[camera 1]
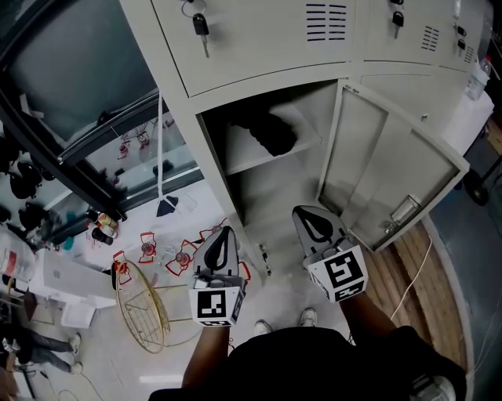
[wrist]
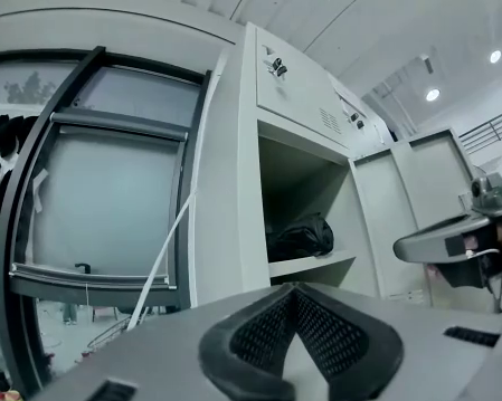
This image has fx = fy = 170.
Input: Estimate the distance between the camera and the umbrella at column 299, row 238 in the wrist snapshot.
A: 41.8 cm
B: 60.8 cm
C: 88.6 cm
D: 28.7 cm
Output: D
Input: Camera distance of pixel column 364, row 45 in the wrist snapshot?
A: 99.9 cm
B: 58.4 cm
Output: A
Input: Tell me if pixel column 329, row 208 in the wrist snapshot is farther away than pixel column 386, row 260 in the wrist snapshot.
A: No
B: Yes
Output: B
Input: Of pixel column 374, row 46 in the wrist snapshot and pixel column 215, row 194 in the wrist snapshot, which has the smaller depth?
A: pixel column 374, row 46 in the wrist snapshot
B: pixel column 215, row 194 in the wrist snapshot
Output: B
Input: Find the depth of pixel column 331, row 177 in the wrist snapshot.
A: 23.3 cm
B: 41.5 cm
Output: B
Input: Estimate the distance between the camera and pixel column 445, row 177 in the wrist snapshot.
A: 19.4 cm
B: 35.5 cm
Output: A
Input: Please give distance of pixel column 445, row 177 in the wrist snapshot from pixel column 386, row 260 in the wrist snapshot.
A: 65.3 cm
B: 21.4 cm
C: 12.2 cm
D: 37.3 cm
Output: B
